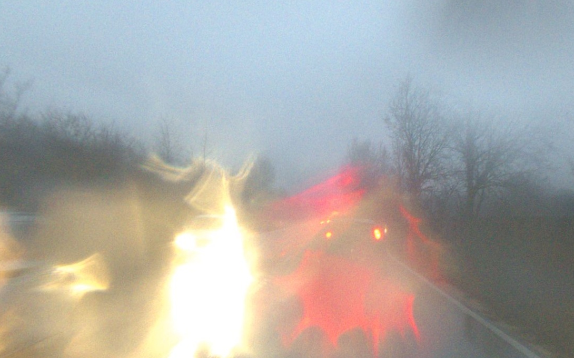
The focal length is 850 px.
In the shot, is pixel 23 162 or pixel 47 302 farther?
pixel 23 162

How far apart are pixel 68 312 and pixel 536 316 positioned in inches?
299

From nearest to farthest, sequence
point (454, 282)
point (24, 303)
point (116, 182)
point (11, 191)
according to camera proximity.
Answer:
point (24, 303), point (454, 282), point (11, 191), point (116, 182)

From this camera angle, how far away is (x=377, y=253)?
19.0m

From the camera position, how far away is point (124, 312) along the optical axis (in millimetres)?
12780

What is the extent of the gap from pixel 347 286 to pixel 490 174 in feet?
56.0

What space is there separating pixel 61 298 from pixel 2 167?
53.8 ft

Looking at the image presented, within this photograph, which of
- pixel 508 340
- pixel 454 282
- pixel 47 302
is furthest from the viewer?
pixel 454 282

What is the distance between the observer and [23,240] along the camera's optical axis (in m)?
9.55

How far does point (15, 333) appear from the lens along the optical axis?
7.88 metres

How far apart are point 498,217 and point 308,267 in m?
15.0

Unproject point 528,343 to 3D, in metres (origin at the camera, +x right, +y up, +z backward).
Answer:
(3.04, -1.97, -10.46)

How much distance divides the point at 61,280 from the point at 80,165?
25720 millimetres

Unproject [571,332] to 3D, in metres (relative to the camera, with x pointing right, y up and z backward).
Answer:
(3.81, -1.96, -11.07)

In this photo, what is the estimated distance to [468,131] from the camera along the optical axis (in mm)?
34114

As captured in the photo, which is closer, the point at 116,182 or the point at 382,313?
the point at 382,313

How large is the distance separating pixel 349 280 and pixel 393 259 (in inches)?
43.7

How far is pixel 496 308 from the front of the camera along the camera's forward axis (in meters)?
14.9

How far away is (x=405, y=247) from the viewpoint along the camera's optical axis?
19.0 m

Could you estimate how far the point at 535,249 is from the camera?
3144 cm

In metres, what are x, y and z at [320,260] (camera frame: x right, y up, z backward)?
(0.76, -1.75, -19.08)

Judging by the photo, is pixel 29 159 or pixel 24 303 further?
pixel 29 159

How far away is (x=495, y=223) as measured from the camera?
32.1 meters
